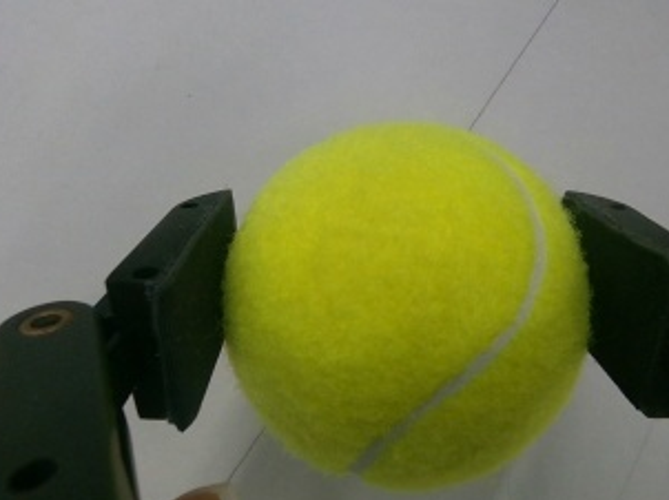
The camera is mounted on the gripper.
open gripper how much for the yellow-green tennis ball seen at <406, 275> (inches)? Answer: It measures about 2.7 inches.
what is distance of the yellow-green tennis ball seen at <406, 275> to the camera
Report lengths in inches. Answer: About 3.1 inches from the camera.
